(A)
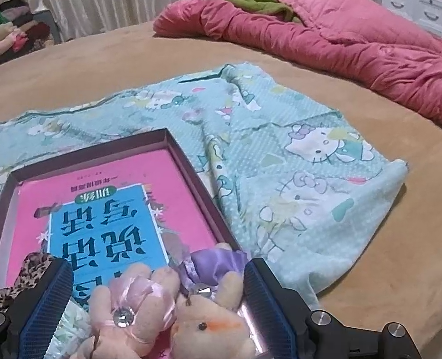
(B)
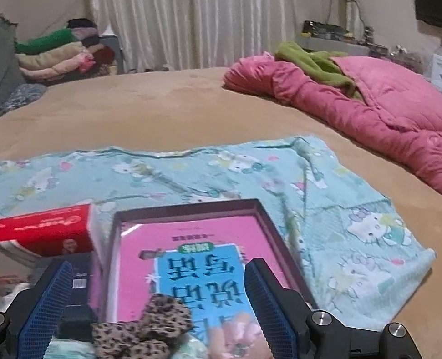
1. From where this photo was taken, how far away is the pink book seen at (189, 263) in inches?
14.1
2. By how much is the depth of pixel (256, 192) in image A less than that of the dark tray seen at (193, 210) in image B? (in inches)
5.3
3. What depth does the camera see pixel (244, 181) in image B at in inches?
21.9
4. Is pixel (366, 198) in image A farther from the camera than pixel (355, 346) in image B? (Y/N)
Y.
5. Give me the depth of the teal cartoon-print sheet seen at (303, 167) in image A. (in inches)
13.3
